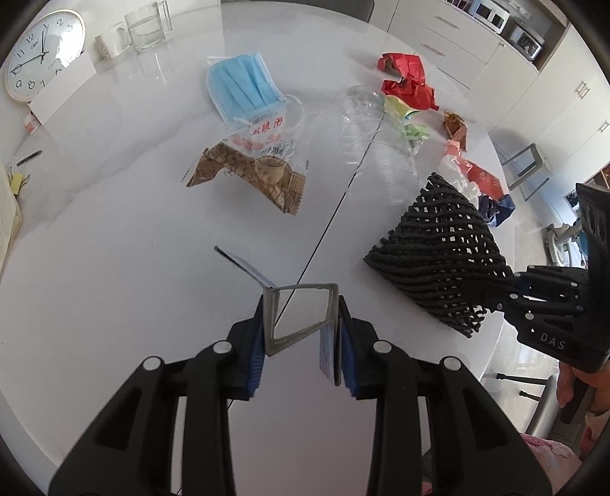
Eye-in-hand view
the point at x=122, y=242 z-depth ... 6.9 in.
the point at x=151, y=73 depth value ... 10.4 in.
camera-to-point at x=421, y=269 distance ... 6.2 in.
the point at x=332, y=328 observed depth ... 3.9 in.
